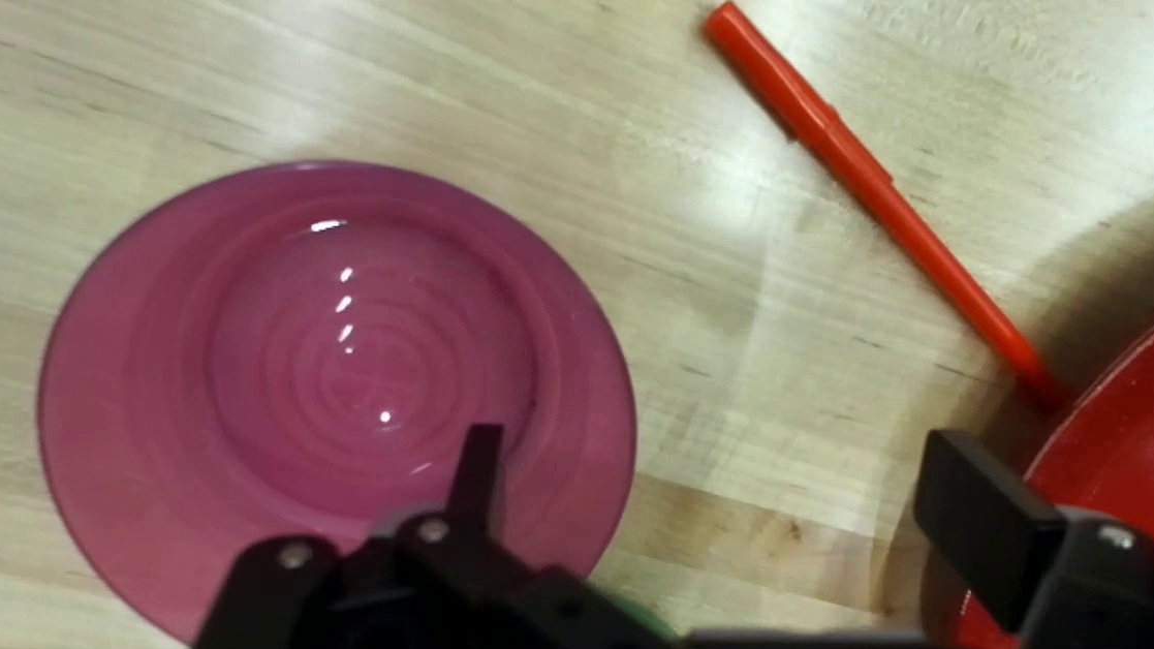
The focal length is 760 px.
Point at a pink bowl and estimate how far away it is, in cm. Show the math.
Position in the image: (357, 350)
Opposite edges: (38, 437), (615, 338)
Size in pixels = sqrt((615 - 38)^2 + (437 - 338)^2) = 585 px
Actual size: about 14.7 cm
Distance = focal length * actual size / size in pixels = 760 * 14.7 / 585 = 19.1 cm
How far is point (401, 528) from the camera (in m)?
0.11
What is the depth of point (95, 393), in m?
0.19
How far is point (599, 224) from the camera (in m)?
0.19
